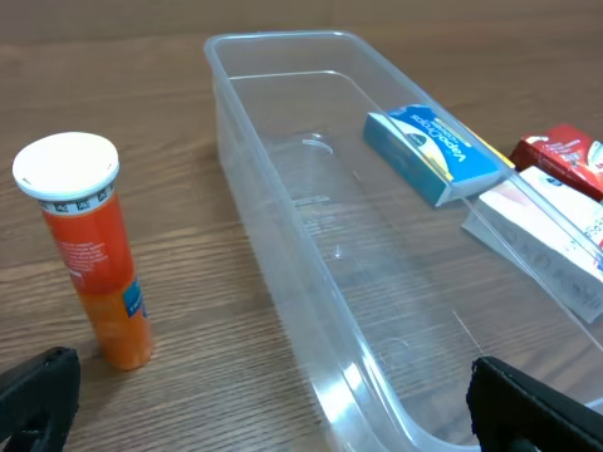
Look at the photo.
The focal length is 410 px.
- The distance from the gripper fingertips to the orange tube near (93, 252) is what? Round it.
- about 9 cm
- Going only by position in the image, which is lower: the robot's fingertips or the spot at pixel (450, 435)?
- the spot at pixel (450, 435)
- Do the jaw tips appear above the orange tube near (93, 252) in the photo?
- no
